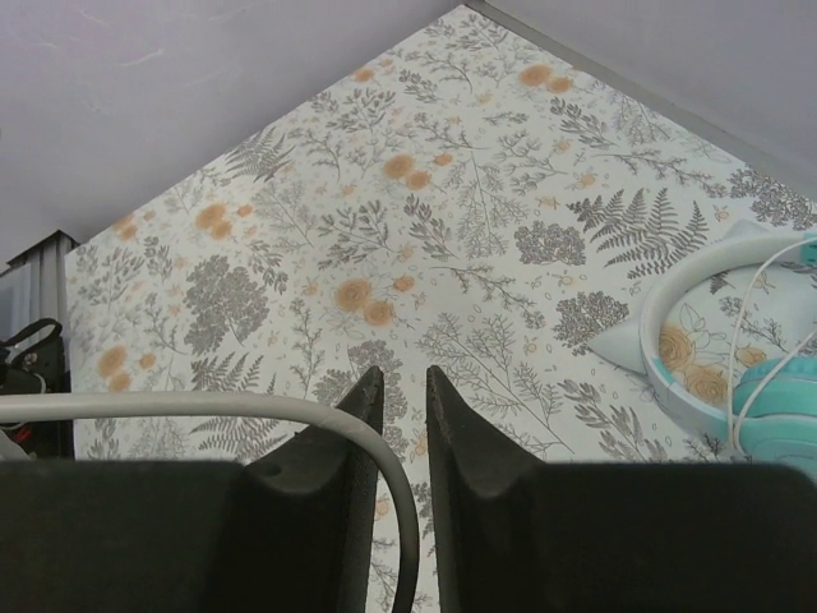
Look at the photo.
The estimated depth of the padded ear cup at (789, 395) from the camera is 11 in.
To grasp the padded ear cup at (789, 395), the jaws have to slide right.
